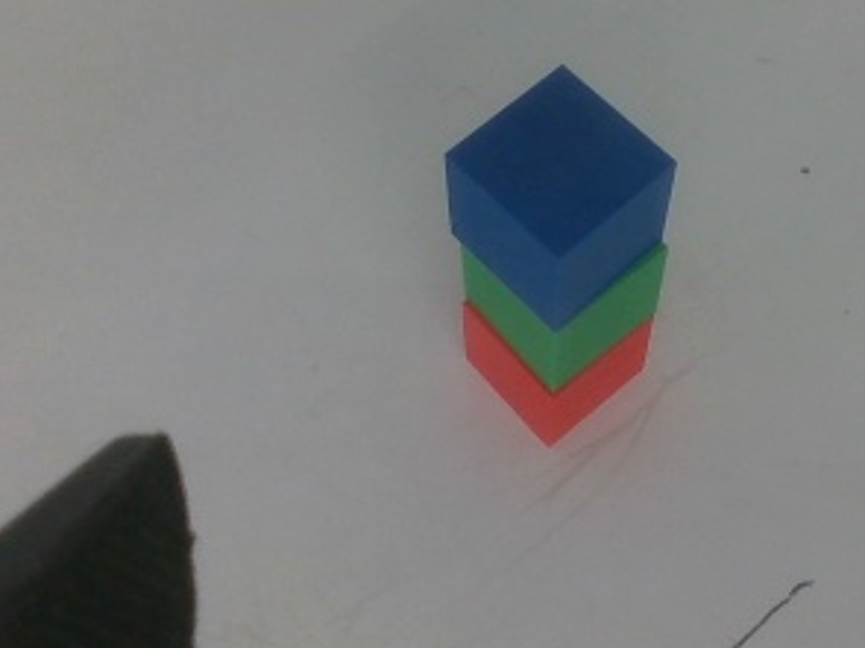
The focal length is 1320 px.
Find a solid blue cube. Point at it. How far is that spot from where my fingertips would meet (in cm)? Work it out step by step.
Where the fingertips would meet: pixel (616, 510), depth ≈ 11.9 cm
Solid blue cube: pixel (555, 171), depth ≈ 39.6 cm
Ahead = object depth - fingertip depth = 39.6 - 11.9 = 27.7 cm
Right of the fingertips ≈ -0.9 cm
Down from the fingertips ≈ -3.5 cm
Distance = √(ahead² + right² + down²) = √(27.7² + (-0.9)² + (-3.5)²) = 27.9 cm
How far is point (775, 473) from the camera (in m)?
0.511
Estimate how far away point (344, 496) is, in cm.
50.6
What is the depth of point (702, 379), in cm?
53.2
